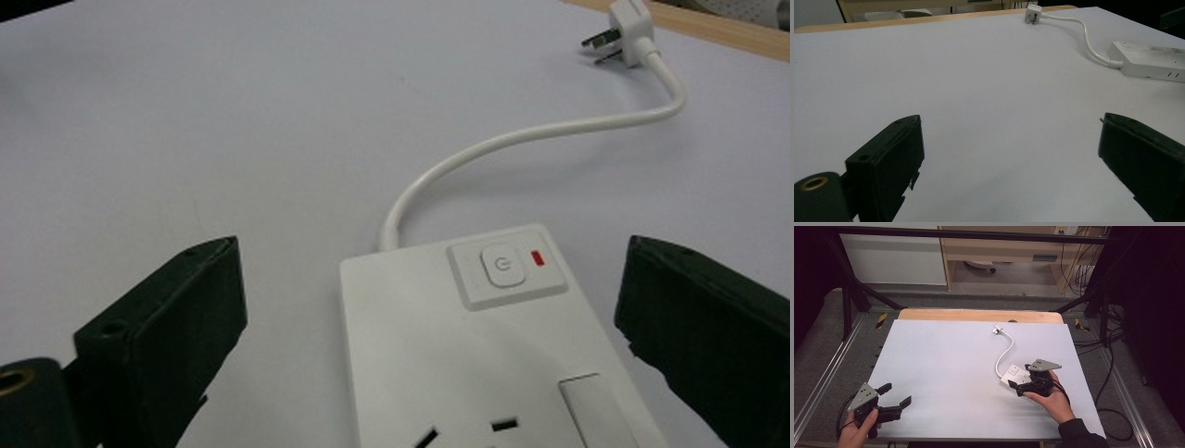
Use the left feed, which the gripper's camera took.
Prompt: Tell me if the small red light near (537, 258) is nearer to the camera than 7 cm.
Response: no

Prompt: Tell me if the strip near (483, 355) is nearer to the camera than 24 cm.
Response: yes

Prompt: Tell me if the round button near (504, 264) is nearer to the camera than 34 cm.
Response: yes

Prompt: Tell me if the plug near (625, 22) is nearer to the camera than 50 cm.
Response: yes

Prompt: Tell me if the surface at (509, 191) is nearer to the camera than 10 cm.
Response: no

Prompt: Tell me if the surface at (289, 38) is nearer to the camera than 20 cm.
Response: no

